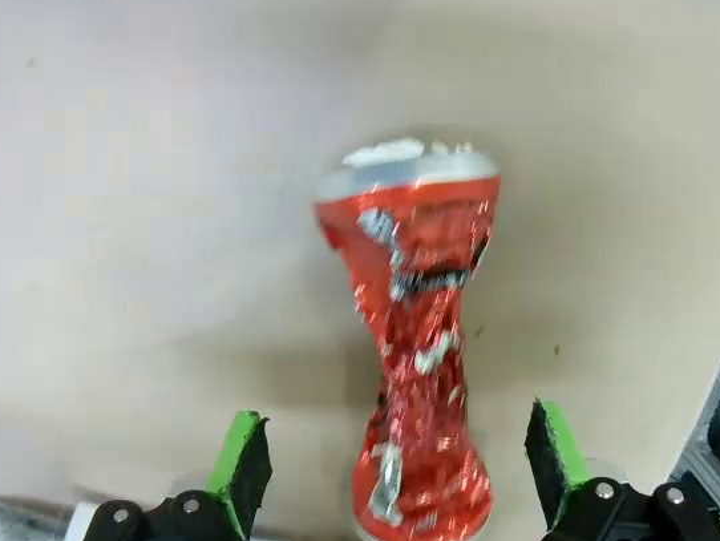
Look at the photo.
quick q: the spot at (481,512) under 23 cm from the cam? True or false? true
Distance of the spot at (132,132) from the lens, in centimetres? Close to 14.9 cm.
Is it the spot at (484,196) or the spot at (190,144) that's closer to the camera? The spot at (484,196) is in front.
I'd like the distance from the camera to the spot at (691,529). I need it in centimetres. The spot at (691,529) sits about 7.1 cm away.
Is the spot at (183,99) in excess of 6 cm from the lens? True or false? true
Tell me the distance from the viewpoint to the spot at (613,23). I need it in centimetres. Maybe 13.9 cm.
